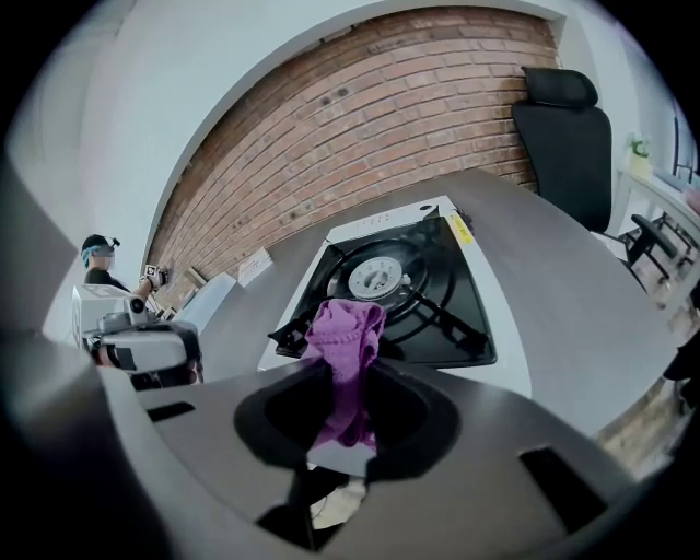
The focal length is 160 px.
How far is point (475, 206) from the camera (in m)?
0.34
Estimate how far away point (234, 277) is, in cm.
119.9
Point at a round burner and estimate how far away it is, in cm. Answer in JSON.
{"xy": [378, 275], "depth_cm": 20.8}
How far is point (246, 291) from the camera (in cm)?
60.0
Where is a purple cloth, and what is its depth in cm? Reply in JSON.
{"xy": [345, 348], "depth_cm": 9.5}
